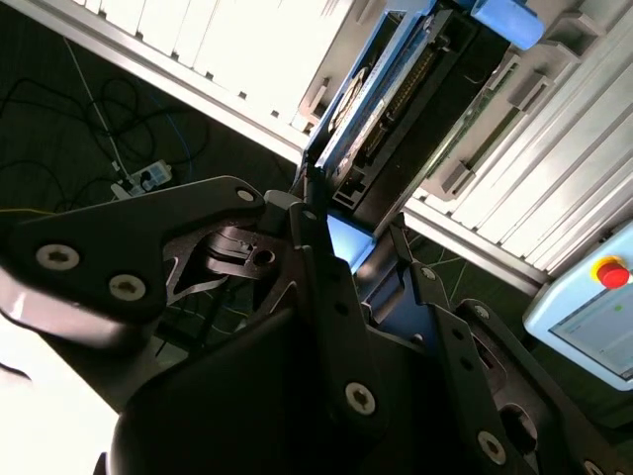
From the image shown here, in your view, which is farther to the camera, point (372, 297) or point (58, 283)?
point (372, 297)

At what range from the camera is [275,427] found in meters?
0.062

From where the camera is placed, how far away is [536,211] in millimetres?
467

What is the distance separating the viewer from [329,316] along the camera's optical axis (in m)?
0.080

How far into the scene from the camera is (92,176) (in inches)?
53.54

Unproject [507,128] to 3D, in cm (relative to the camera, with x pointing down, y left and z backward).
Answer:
(-11.2, -20.1, -40.5)

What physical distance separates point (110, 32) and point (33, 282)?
43.5cm

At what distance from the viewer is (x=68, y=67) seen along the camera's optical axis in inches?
46.57

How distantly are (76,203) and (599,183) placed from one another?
5.054ft

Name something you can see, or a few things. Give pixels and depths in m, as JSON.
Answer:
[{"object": "disk", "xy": [381, 94], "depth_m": 0.129}]

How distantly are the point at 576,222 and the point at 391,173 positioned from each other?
1.474 feet

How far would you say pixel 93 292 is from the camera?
6.4 cm

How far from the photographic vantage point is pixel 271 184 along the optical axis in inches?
52.91

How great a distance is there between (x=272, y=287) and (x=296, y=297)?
0.079 feet

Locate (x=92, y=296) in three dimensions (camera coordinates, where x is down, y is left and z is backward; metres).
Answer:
(0.010, 0.036, -0.063)

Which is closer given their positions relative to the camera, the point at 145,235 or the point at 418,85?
the point at 145,235

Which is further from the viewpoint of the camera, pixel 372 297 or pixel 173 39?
pixel 173 39

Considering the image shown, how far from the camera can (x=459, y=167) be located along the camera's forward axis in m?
0.430
